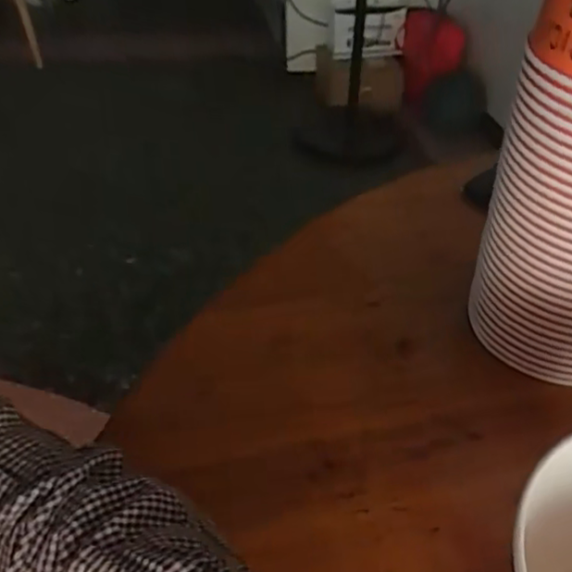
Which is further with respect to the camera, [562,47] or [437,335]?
[437,335]

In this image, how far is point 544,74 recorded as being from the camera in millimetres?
361

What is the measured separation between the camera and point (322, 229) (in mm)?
638

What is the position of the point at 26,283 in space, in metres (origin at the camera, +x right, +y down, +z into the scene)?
(-0.715, 0.002, 2.006)

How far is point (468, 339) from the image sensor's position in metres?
0.519

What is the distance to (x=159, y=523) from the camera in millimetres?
330

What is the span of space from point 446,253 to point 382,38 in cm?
227.2

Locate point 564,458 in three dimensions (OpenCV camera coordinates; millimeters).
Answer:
(129, 80, 270)

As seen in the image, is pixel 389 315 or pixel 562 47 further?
pixel 389 315

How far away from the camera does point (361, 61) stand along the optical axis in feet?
8.921

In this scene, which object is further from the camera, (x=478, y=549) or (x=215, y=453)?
(x=215, y=453)

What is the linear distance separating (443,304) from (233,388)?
0.644ft

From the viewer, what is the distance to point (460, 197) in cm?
67.8

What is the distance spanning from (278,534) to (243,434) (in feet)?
0.253

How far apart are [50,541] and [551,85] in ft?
1.185

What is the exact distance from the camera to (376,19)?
2591 millimetres

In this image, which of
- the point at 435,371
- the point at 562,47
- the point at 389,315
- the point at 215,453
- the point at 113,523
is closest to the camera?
the point at 113,523

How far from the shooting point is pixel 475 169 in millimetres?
729

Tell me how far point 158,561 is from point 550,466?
18.0 centimetres

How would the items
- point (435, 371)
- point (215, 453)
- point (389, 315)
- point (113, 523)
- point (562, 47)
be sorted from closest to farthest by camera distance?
1. point (113, 523)
2. point (562, 47)
3. point (215, 453)
4. point (435, 371)
5. point (389, 315)

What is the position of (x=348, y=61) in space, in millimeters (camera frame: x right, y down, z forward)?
(287, -928, 2692)

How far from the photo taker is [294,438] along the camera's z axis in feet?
1.447

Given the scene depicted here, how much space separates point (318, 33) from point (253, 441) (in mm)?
2565
